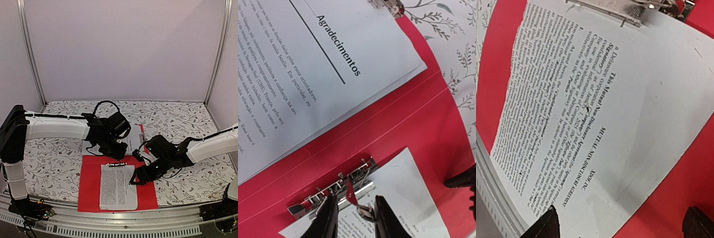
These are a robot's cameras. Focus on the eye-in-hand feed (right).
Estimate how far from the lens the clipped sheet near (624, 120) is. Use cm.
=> Approx. 10.9 centimetres.
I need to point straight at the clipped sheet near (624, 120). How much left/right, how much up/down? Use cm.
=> 0.1 centimetres to the right, 3.7 centimetres up.
